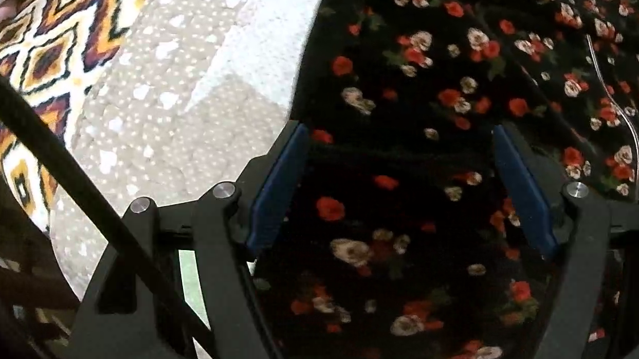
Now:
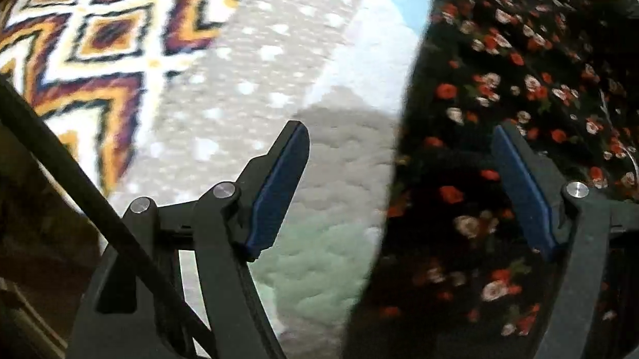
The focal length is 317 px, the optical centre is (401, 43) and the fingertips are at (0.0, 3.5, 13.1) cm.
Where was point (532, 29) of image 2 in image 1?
out of view
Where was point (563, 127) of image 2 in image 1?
[525, 94]
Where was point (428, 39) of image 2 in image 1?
[325, 2]
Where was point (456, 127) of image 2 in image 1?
[359, 114]
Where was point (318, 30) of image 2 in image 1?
[216, 14]
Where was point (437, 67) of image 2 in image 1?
[335, 35]
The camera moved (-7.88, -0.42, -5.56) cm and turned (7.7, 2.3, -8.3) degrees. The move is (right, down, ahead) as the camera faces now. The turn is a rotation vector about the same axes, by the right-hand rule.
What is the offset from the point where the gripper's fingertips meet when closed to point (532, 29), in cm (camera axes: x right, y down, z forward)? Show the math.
Match in image 1: out of view, so can't triangulate
Depth: about 32.4 cm
Right of the camera: about 14.3 cm
Down from the camera: about -1.5 cm
Offset = (right, down, depth) - fingertips = (14.3, -1.5, 32.4) - (0.0, 3.5, 13.1) = (14.3, -5.0, 19.3) cm
Between the fingers? no
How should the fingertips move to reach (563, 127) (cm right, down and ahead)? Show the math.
Match in image 1: (525, 94)
Lens distortion: too large to triangulate
Depth: about 24.9 cm
Right of the camera: about 14.5 cm
Down from the camera: about 7.5 cm
Offset = (right, down, depth) - fingertips = (14.5, 7.5, 24.9) - (0.0, 3.5, 13.1) = (14.5, 4.0, 11.8) cm
Between the fingers? no
